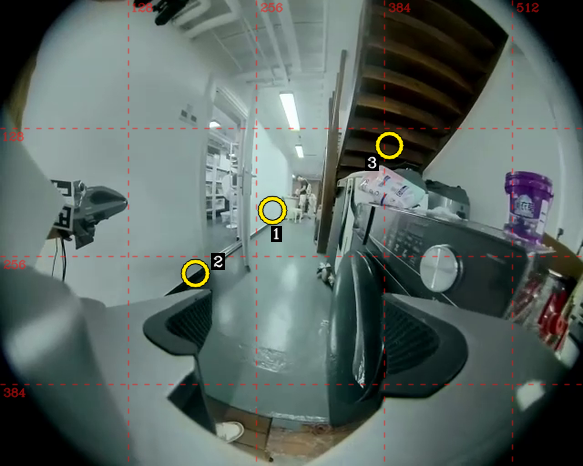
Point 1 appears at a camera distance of 3.65 metres.
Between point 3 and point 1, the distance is 2.94 metres.
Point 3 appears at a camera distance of 1.30 metres.
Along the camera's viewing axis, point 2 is 1.14 metres out.
